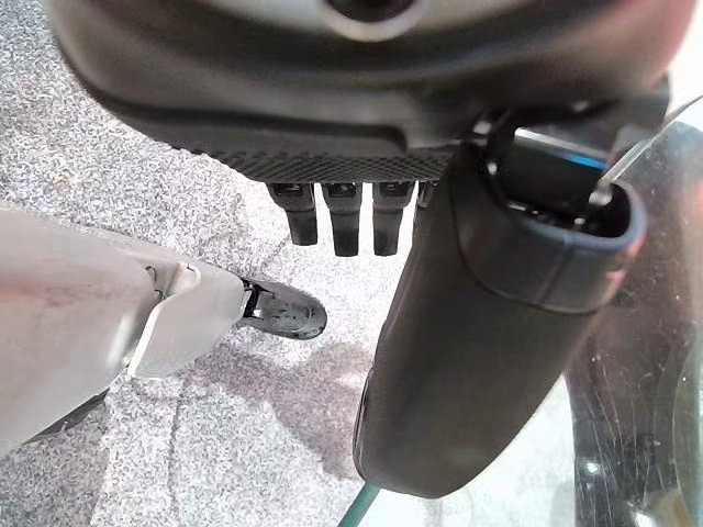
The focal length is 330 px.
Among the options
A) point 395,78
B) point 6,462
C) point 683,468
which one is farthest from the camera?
point 6,462

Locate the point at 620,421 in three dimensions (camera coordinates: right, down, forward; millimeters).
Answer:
(164, 93, 216)

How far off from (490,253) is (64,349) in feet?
0.389

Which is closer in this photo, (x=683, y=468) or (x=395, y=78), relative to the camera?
(x=395, y=78)

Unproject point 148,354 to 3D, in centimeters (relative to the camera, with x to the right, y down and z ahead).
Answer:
(-9.9, 3.4, 15.1)

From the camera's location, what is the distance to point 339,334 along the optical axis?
51.5cm

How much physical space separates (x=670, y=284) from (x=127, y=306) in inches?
11.95

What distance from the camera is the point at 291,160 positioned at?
2.95 inches

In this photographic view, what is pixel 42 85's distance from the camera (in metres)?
0.430

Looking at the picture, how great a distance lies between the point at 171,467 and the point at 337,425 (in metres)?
0.222

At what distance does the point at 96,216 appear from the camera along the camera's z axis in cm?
43.1

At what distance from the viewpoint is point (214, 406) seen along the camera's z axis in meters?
0.458

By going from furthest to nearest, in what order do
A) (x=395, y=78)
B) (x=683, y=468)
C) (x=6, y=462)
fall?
1. (x=6, y=462)
2. (x=683, y=468)
3. (x=395, y=78)

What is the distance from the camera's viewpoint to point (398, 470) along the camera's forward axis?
0.091m

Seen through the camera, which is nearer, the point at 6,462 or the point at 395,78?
the point at 395,78

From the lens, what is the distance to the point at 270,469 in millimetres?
468

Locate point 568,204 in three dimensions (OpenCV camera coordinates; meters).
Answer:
(0.033, -0.012, 0.055)

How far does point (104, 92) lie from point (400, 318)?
0.203 ft

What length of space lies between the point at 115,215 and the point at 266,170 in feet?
1.548

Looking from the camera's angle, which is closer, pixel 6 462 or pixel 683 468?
pixel 683 468

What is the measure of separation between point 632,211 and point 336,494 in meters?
0.551

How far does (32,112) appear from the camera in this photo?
42.3 centimetres

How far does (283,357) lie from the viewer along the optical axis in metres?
0.488
